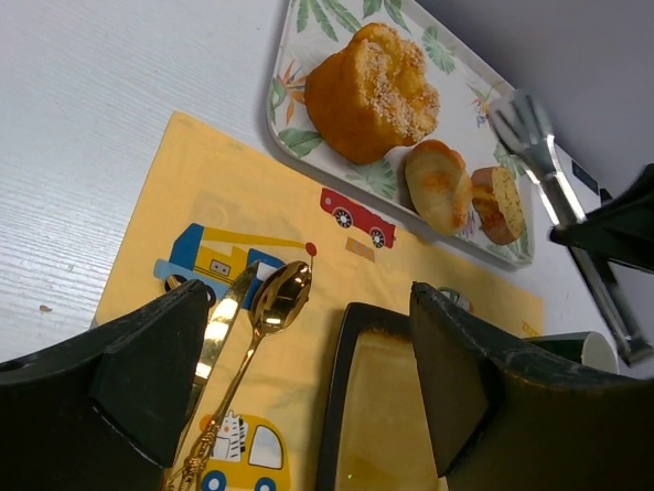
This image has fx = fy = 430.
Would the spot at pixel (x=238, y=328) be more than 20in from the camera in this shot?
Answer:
No.
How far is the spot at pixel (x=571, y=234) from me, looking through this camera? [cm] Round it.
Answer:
38cm.
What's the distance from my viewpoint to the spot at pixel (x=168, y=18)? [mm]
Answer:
368mm.
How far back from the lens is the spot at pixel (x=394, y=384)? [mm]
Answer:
423mm.
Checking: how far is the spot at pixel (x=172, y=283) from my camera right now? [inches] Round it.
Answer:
12in.
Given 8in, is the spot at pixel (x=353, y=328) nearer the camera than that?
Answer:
No.
